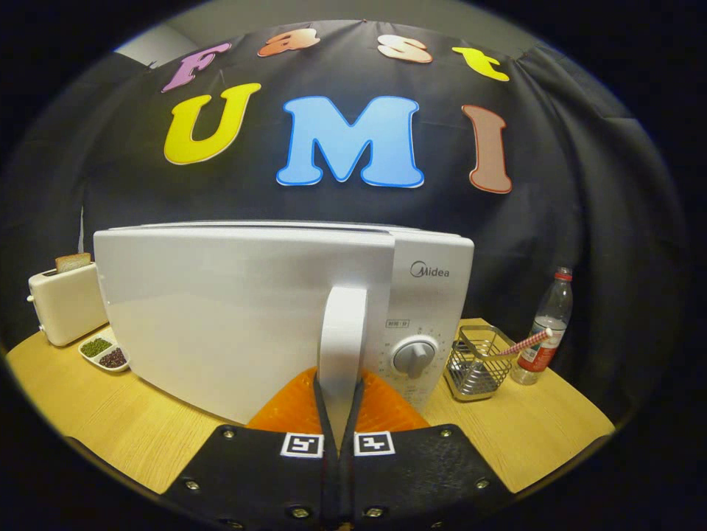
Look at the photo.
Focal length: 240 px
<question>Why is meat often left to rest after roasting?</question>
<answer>Resting lets the juices settle back into the meat so it stays moist when cut.</answer>
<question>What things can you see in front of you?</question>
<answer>Microwave, toaster with bread, divided dish, wire basket, plastic bottle, colourful letters</answer>
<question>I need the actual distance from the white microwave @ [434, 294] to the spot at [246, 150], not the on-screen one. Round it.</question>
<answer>about 58 cm</answer>
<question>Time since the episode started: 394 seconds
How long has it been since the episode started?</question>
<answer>It has been 394 seconds since the episode started.</answer>
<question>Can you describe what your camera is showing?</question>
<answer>My gripper is at the handle of a white microwave on a wooden table, with a toaster on the left, a wire basket and bottle on the right, and colourful letters on a black backdrop.</answer>
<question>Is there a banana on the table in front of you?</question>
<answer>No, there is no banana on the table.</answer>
